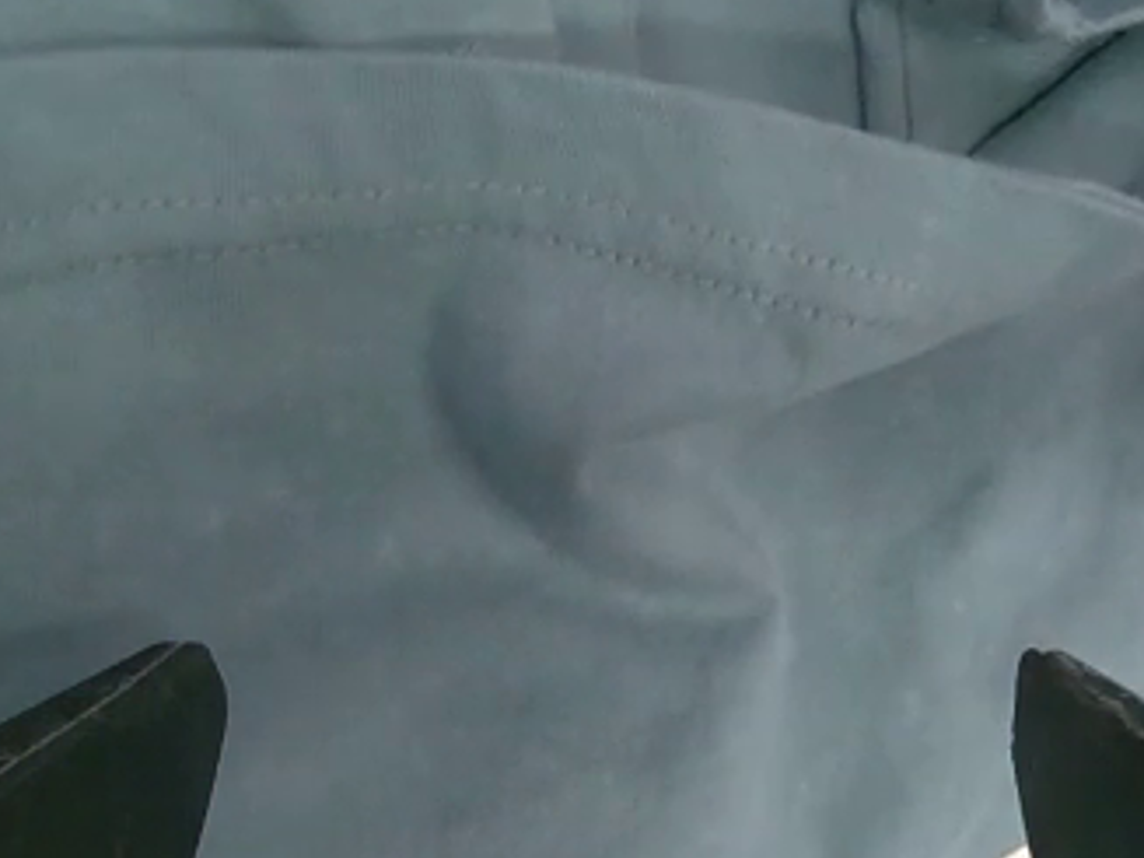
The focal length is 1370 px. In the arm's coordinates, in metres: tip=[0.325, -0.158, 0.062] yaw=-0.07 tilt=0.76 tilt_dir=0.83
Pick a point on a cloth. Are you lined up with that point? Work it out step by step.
Cloth: pixel (568, 176)
Going straight down, the gripper lands at: (456, 555)
Gap right in the image ~ 0.013 m
Gap up in the image ~ 0.050 m
Image right, in the arm's axes = (cos(yaw), sin(yaw)) = (cos(-0.07), sin(-0.07)) = (0.998, -0.070)
Image up, in the arm's axes = (-sin(yaw), cos(yaw)) = (0.070, 0.998)
Move = gap right * image right + gap up * image up = 0.013 * (0.998, -0.070) + 0.050 * (0.070, 0.998) = (0.016, 0.049) m
New position = tip + move = (0.325, -0.158) + (0.016, 0.049) = (0.341, -0.109) m
Length of the move = sqrt(0.016**2 + 0.049**2) = 0.052 m
Lined up (within 0.02 m)? 0.052 >= 0.02, so no
